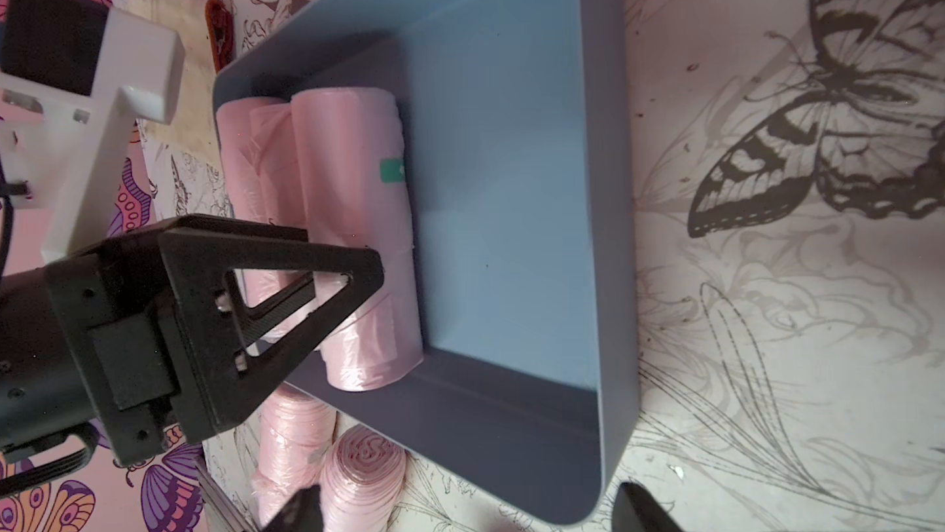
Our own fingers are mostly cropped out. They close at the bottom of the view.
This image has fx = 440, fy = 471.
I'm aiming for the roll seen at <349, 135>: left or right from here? left
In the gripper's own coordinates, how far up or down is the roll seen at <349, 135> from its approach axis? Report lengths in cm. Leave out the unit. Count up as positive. 4.7
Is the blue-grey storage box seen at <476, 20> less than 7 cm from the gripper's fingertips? No.
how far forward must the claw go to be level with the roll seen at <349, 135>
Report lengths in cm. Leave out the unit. 13.7
